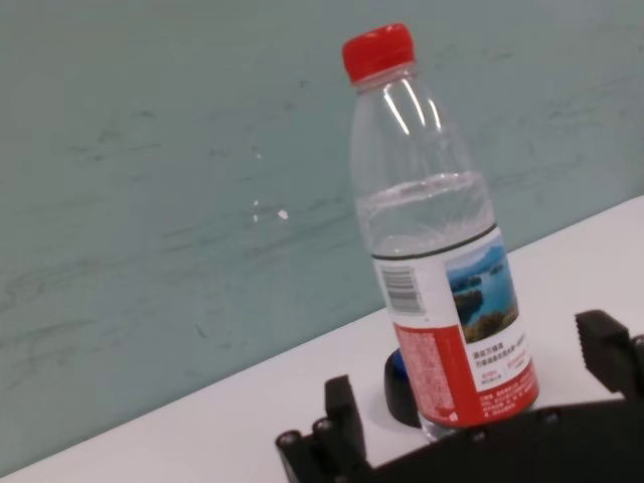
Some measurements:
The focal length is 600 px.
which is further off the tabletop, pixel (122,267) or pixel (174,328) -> Pixel (122,267) is higher.
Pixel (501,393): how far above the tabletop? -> Its height is 54 millimetres.
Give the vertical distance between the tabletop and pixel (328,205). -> Its height is 118 millimetres.
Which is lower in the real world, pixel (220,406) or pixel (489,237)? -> Pixel (220,406) is lower.
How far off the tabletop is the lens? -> The camera is at 202 millimetres.
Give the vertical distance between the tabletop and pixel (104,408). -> It's 18 millimetres up.
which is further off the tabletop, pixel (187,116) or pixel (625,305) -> It's pixel (187,116).
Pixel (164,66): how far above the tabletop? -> It's 274 millimetres up.
